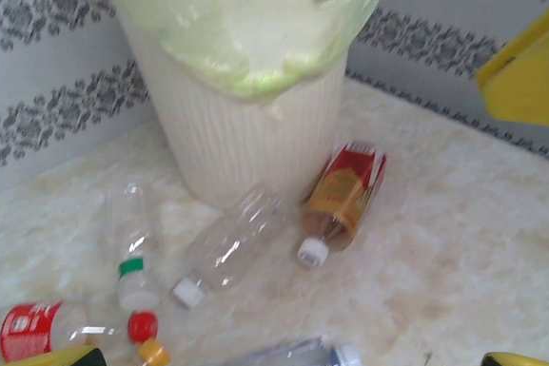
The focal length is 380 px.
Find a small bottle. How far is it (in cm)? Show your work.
Pixel: (343, 197)
Edges: (313, 192), (363, 216)
Size in the image = √((363 − 313)² + (216 − 192)²) = 55 px
Physical size ≈ 6.3 cm
Depth = focal length × physical size / size in the image = 380 × 6.3 / 55 = 43.5 cm
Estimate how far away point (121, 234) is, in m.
0.415
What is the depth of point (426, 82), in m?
0.702
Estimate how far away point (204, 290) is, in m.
0.412
